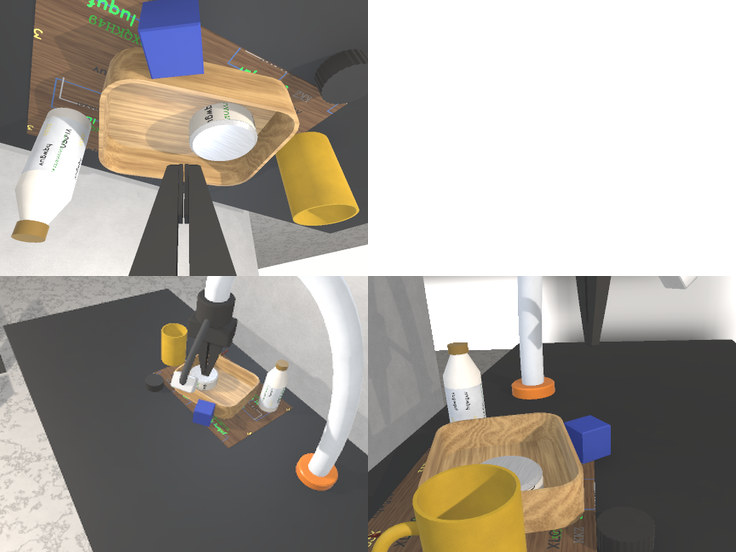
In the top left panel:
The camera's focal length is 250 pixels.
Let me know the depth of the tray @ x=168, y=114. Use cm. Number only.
32.3
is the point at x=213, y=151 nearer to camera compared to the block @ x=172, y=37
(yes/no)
no
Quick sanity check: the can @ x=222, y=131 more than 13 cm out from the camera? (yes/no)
yes
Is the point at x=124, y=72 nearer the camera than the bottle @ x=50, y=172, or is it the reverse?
point at x=124, y=72
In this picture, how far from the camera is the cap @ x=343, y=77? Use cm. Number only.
25.3
